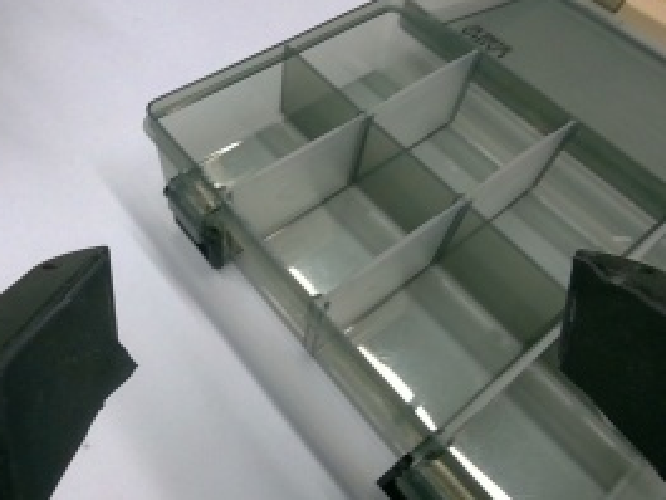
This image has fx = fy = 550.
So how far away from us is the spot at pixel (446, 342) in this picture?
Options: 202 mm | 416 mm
202 mm

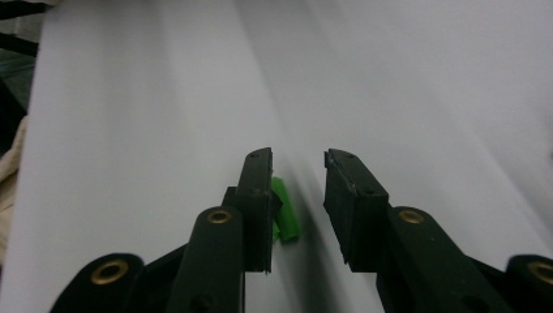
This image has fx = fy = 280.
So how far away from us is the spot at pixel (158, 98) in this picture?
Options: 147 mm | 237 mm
147 mm

